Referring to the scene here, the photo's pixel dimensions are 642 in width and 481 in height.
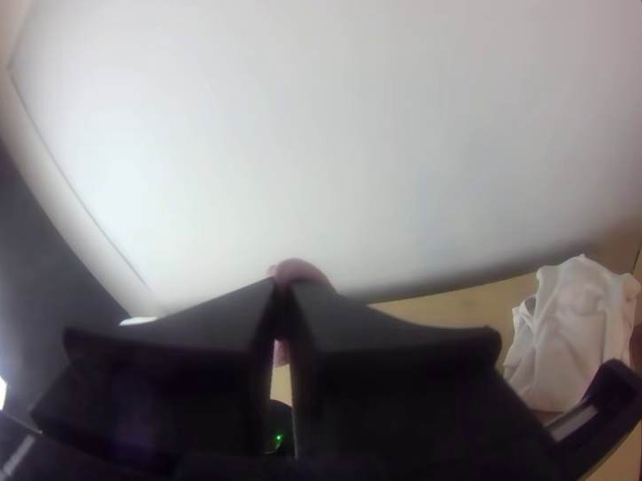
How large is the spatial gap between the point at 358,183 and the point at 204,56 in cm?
41.5

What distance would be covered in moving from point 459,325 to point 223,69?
0.681 metres

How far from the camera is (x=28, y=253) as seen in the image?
45.32 inches

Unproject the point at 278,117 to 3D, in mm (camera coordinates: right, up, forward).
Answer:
(-81, 242, 564)

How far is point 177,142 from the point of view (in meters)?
0.667

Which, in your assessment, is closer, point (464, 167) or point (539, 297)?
point (539, 297)

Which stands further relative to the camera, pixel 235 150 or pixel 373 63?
pixel 235 150

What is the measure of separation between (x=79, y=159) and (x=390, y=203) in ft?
3.427

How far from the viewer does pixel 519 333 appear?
43.2 centimetres

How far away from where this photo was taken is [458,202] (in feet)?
1.935

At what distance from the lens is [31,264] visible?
1161 millimetres

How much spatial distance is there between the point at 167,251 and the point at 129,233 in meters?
0.191

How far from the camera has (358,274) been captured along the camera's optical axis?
0.792 meters

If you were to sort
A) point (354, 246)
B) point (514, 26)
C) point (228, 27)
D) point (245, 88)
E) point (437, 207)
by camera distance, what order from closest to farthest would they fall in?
point (514, 26) < point (228, 27) < point (245, 88) < point (437, 207) < point (354, 246)

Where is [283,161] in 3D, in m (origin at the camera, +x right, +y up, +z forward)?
(-0.077, 0.167, 0.630)

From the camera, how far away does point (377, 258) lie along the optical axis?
74.0cm

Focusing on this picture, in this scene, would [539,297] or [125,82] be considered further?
[125,82]

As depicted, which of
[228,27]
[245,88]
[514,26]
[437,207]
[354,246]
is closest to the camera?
[514,26]

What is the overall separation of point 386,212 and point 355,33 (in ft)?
1.209

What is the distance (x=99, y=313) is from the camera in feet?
4.877

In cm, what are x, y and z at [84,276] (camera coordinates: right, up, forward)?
(-140.2, -26.7, 143.3)

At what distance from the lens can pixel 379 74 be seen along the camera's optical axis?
18.31 inches

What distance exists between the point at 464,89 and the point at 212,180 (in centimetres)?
60.0
